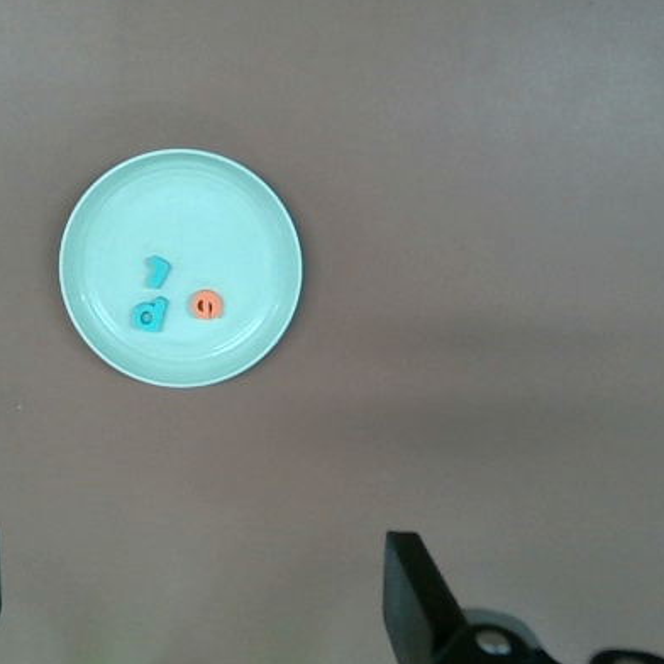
Q: The plate at 178,246: how far in front of the fingers, along the direction the hand points? Reply in plain English.
A: The plate at 178,246: 0.399 metres.
Q: State whether the plate at 178,246 appears left or right of the gripper. Reply in plain English.
A: I'm going with left.
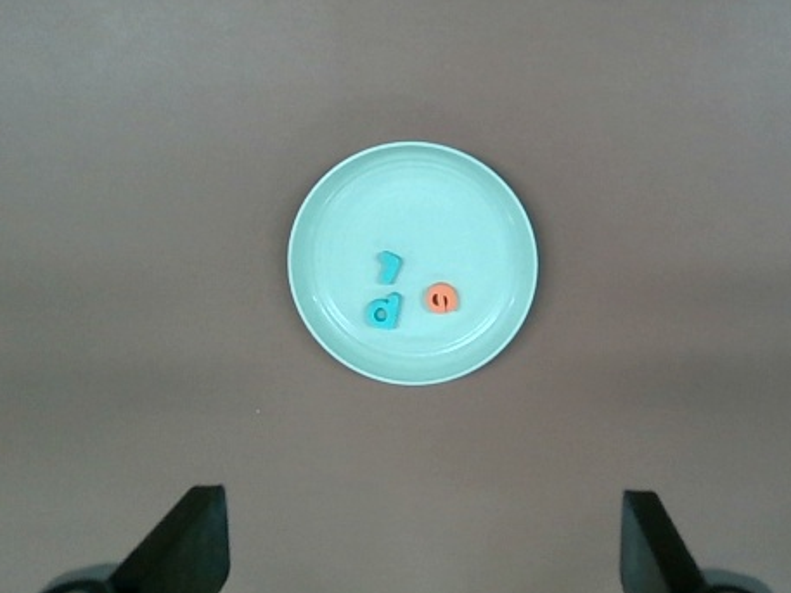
Q: The blue plate at 423,203: how far in front of the fingers, along the direction the hand points? Reply in plain English.
A: The blue plate at 423,203: 0.387 metres.
Q: State whether the blue plate at 423,203 appears left or right of the gripper. Reply in plain English.
A: I'm going with left.
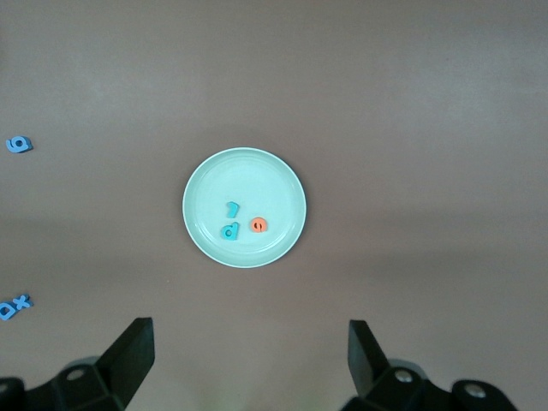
Q: The blue plate at 248,177: how far in front of the fingers, along the direction the hand points? Reply in plain English.
A: The blue plate at 248,177: 0.388 metres.
Q: State whether the blue plate at 248,177 appears left or right of the gripper. Reply in plain English.
A: I'm going with left.
